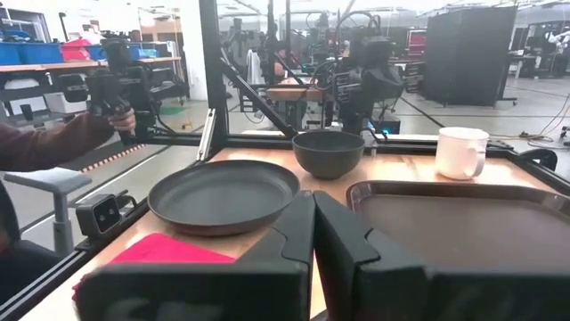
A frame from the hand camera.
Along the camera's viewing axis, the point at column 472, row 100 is 489.0 cm out.
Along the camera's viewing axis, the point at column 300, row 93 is 212.9 cm out.
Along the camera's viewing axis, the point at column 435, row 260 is 35.5 cm out.
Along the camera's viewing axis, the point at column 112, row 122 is 56.8 cm out.
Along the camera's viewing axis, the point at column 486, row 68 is 468.1 cm out.
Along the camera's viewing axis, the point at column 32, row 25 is 370.5 cm out.
